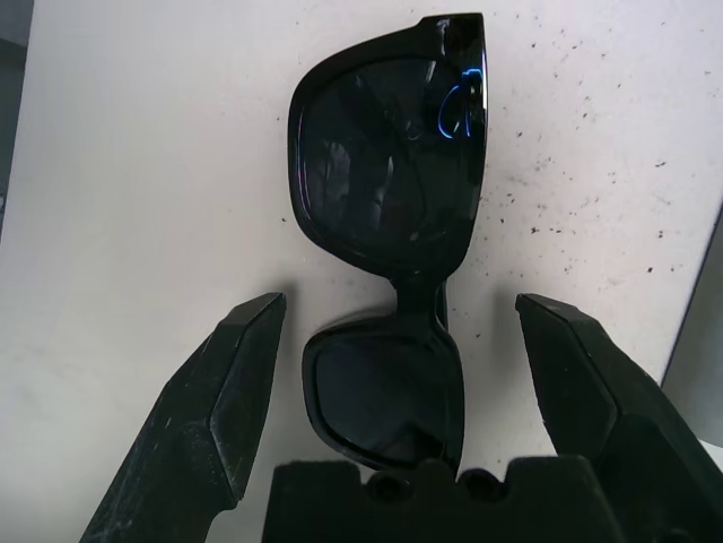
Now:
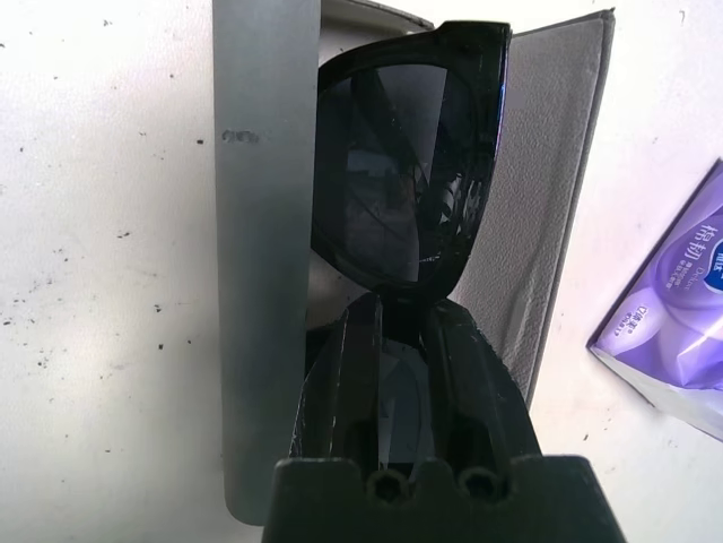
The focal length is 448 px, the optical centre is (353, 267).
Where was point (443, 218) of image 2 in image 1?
moved
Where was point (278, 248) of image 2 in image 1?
out of view
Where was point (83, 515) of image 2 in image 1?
hidden
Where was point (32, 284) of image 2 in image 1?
[584, 200]
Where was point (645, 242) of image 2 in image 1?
out of view
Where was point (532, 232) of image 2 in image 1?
out of view
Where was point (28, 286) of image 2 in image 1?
[581, 202]
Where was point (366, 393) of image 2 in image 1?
on the gripper
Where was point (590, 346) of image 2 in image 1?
out of view
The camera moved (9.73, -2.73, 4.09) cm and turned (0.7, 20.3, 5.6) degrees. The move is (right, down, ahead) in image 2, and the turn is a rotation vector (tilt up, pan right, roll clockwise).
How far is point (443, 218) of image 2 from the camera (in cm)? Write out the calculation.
Same point in image 1: it moved, so can't triangulate
Depth by eye ≈ 11.0 cm
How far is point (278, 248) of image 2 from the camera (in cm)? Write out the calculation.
Same point in image 1: out of view, so can't triangulate
Depth by eye ≈ 10.9 cm
